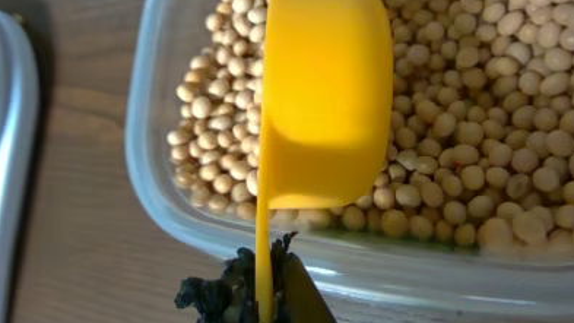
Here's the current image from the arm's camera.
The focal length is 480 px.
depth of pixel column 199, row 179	161 mm
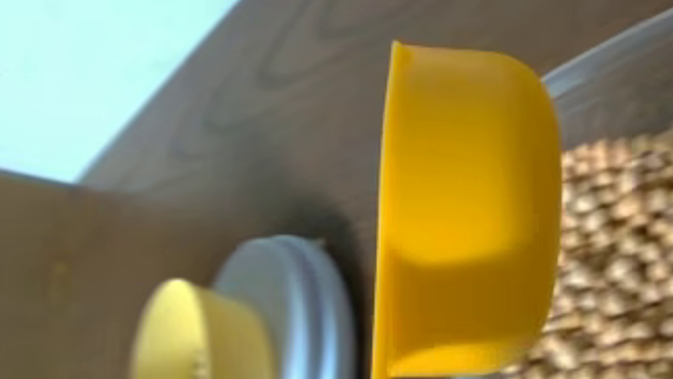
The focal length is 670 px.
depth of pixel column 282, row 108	509 mm
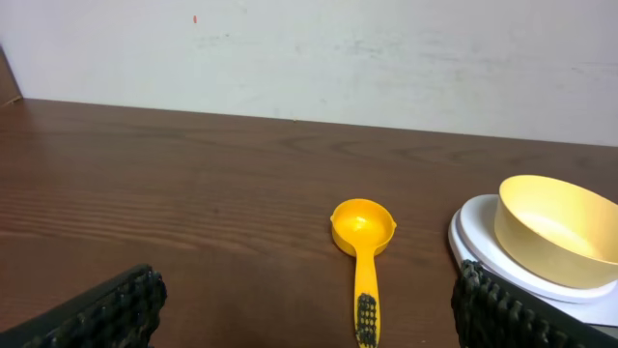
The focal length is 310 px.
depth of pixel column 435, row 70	564 mm
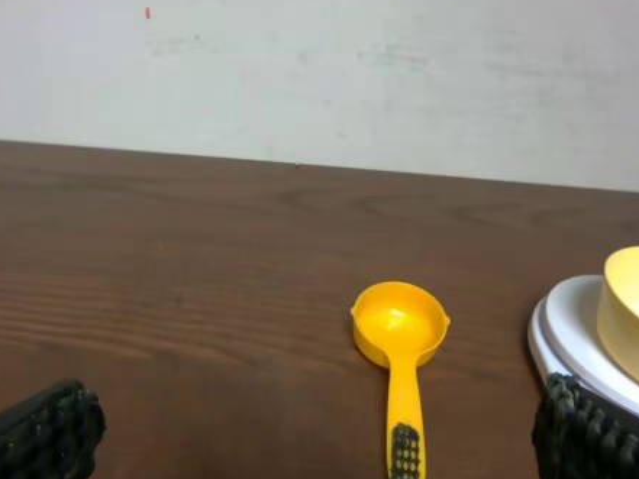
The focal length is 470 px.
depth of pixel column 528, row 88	564 mm
